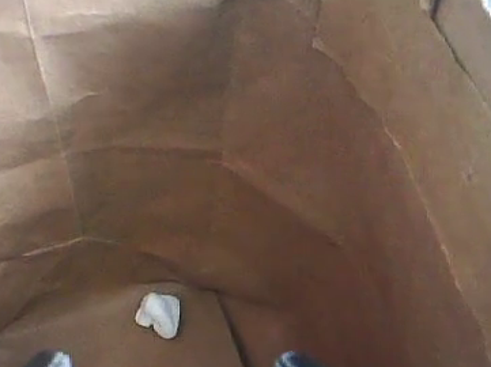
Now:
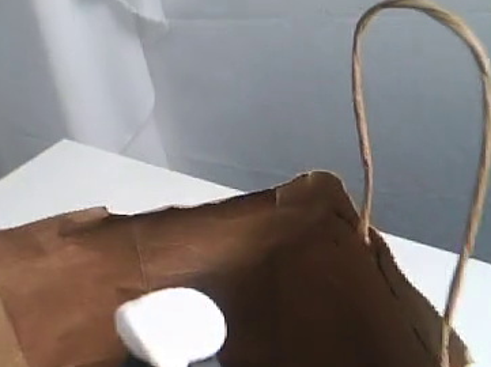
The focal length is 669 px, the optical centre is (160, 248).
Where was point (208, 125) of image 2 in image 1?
out of view
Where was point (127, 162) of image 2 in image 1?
out of view
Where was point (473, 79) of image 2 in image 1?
out of view
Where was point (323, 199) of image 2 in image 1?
out of view
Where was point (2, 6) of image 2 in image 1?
out of view
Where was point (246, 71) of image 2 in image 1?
out of view
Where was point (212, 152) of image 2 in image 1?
out of view
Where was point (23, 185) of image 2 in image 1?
out of view
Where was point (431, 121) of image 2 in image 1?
out of view
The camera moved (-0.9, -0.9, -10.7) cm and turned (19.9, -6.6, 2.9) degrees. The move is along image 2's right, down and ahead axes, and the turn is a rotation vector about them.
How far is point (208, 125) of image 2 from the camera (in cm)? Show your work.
Match in image 1: out of view, so can't triangulate
Estimated depth ≈ 109.6 cm
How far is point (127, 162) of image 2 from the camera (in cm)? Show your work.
Match in image 1: out of view, so can't triangulate
Estimated depth ≈ 87.4 cm
